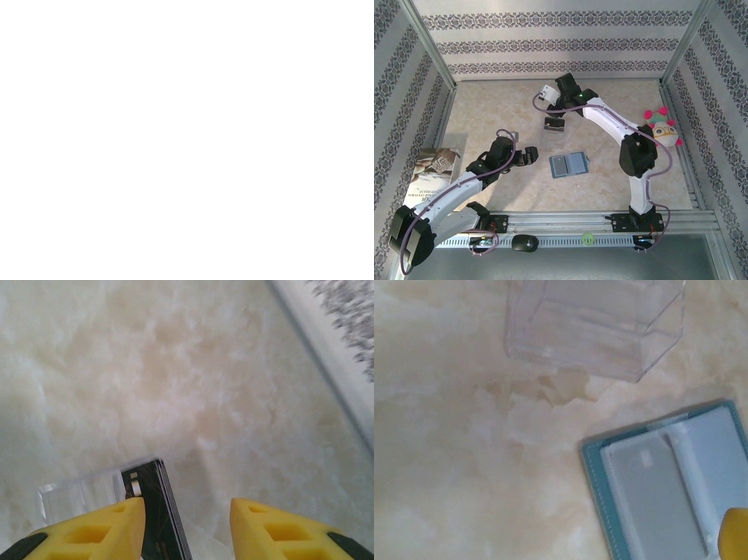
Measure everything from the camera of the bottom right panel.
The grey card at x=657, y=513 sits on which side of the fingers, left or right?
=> right
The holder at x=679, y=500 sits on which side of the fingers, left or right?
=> right
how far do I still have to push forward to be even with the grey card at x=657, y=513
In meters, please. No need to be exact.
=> 0.11
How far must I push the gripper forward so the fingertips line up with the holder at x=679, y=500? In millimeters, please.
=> 123
